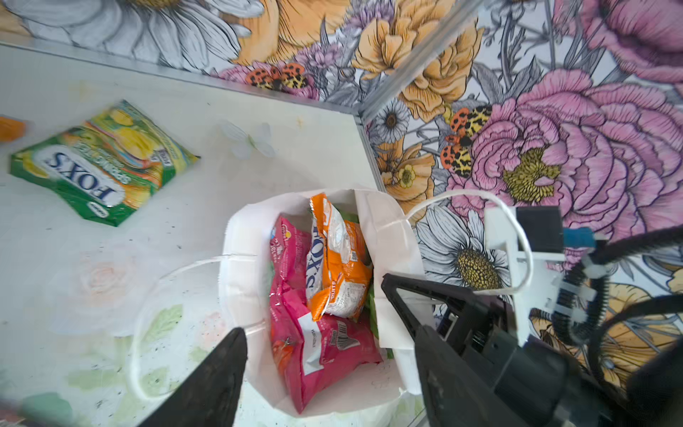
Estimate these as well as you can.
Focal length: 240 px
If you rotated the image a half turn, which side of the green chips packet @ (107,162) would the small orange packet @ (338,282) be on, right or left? left
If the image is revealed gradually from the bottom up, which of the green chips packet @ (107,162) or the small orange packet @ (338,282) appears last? the green chips packet
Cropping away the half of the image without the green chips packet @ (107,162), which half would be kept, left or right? left
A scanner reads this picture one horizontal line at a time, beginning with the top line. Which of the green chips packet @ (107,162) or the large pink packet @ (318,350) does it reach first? the green chips packet
